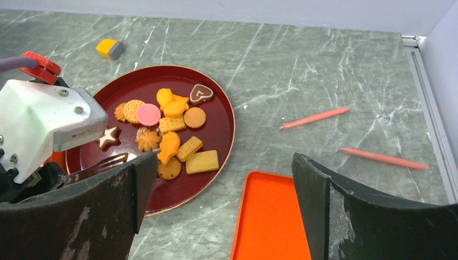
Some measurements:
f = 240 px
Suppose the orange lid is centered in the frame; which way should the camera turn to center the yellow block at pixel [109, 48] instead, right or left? left
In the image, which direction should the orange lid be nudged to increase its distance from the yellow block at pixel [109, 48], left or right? right
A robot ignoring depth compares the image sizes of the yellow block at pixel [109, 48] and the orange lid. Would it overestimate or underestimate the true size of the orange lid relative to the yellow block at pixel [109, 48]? overestimate
